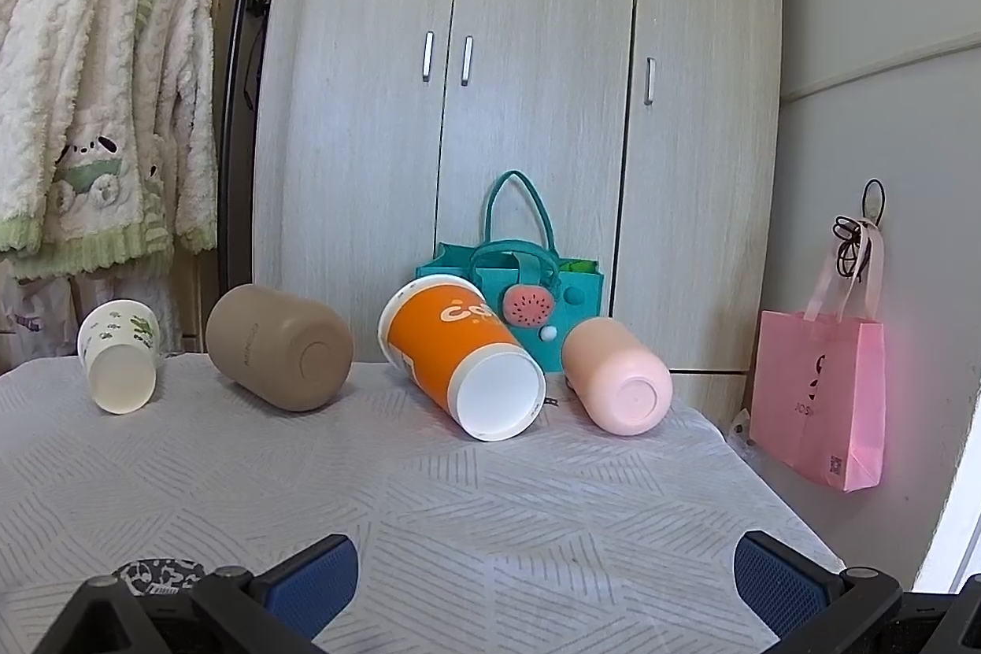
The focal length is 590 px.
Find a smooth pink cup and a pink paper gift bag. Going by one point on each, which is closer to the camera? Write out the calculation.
Smooth pink cup: pixel (616, 378), depth ≈ 36.3 cm
Pink paper gift bag: pixel (821, 393), depth ≈ 88.2 cm
Depths: 36.3 < 88.2
Closer to the camera: smooth pink cup
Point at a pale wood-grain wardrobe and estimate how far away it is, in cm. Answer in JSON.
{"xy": [522, 55], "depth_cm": 95.6}
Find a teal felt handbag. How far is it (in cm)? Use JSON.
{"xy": [518, 267], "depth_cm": 92.5}
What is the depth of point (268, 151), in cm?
91.7
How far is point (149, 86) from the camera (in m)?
0.672
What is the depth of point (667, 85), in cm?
102.4
